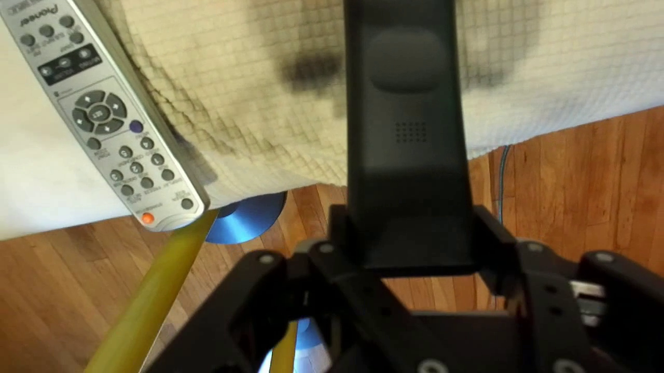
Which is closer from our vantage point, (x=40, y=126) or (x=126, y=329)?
(x=40, y=126)

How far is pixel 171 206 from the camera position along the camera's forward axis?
233 millimetres

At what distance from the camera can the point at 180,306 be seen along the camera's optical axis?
1.189 metres

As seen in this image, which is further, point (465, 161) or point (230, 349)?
point (465, 161)

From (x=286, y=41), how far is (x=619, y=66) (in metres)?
0.203

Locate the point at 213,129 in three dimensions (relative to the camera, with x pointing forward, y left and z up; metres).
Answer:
(0.229, 0.073, 0.035)

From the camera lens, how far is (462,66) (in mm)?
224

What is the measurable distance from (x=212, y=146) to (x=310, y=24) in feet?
0.307

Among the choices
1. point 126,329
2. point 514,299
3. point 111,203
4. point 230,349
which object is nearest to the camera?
point 230,349

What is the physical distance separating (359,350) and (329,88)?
171 millimetres

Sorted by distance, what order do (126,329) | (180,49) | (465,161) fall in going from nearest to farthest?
(465,161) < (180,49) < (126,329)

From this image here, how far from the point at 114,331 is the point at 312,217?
1.839 feet

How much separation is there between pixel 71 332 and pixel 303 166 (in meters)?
1.375

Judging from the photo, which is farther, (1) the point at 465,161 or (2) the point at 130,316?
(2) the point at 130,316

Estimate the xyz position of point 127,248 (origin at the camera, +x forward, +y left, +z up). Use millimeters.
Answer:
(1082, 588, -173)

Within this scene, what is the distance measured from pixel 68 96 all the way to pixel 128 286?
1.116m

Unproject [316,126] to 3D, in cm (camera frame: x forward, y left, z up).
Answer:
(24.0, 1.1, 3.9)

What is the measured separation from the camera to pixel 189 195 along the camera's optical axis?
0.229 metres

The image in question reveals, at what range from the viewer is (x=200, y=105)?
22.5cm

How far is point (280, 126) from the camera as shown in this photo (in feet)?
0.778

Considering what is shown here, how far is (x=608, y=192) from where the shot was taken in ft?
3.300

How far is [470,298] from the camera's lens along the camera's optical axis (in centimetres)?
116.3

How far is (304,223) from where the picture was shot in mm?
1026
